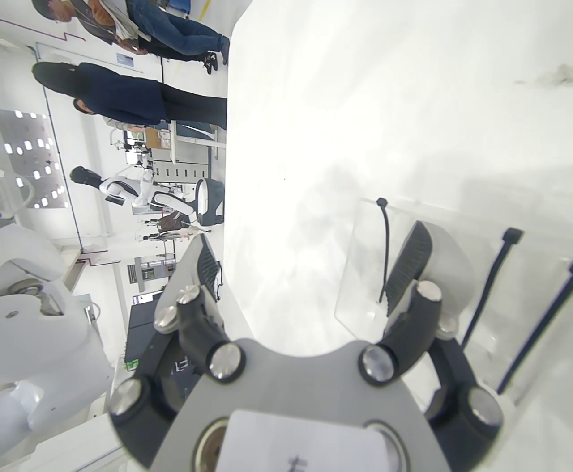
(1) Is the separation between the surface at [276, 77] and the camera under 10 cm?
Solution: nope
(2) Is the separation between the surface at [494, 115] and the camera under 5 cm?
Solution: nope
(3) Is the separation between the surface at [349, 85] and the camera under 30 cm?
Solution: yep
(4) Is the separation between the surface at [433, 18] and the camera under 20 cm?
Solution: yep
